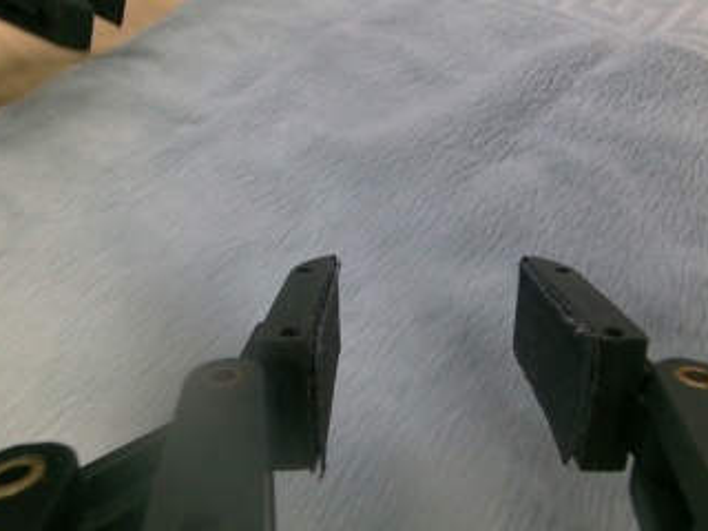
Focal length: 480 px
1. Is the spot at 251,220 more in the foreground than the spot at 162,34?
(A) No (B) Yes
(B) Yes
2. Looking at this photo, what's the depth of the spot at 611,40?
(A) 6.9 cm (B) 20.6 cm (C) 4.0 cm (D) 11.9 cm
(B) 20.6 cm
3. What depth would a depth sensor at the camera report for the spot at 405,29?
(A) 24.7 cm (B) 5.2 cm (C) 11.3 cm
(A) 24.7 cm
